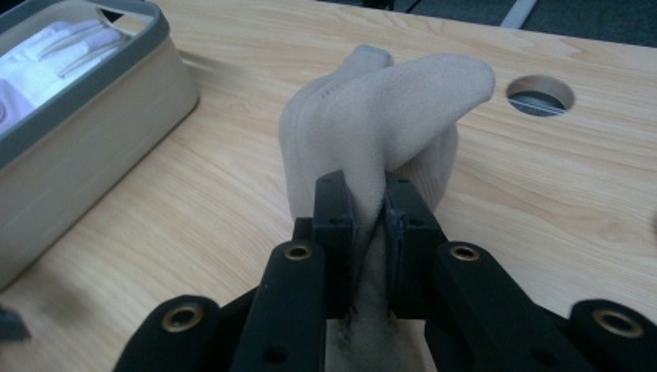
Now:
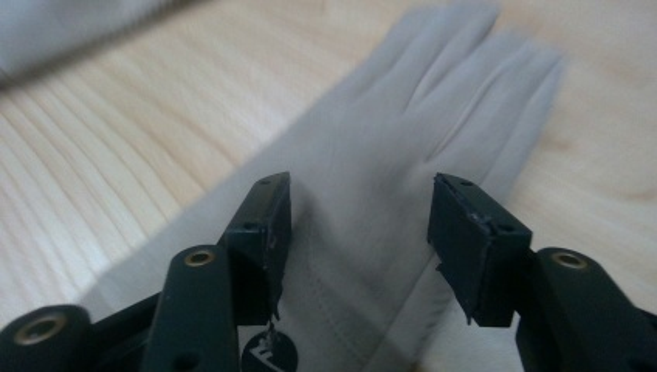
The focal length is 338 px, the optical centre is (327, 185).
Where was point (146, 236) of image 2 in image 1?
out of view
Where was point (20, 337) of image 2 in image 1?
on the gripper
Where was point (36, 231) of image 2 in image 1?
out of view
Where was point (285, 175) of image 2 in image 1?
on the gripper
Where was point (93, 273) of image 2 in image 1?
out of view
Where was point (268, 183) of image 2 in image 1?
on the gripper
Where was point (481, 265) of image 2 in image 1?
on the gripper
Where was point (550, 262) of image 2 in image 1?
on the gripper
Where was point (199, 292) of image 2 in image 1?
on the gripper
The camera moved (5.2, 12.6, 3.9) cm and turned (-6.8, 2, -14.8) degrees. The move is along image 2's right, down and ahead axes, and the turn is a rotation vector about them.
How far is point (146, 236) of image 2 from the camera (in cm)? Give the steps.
Same point in image 1: out of view, so can't triangulate
Depth by eye ≈ 12.0 cm
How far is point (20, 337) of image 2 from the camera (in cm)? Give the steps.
Same point in image 1: it moves with the camera, so can't triangulate
Depth by eye ≈ 5.0 cm
